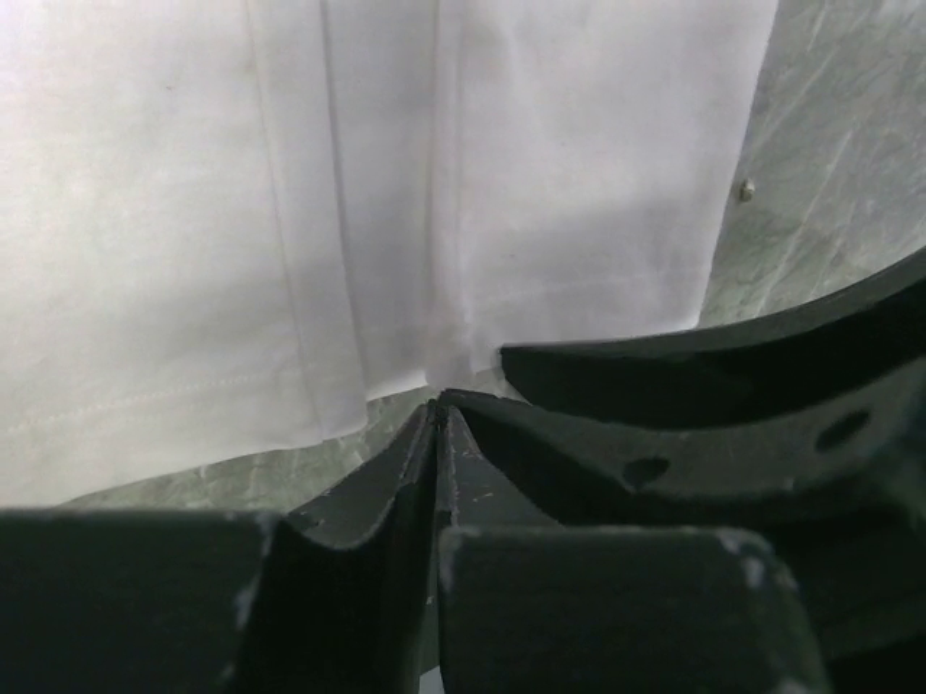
> In this picture, the white fabric at x=275, y=208 is left of the gripper or right? Tell me briefly.
Confirmed: left.
> Still short of the white fabric at x=275, y=208 after the jaws advance 2cm straight ahead? Write 1 for yes and 0 for no.
1
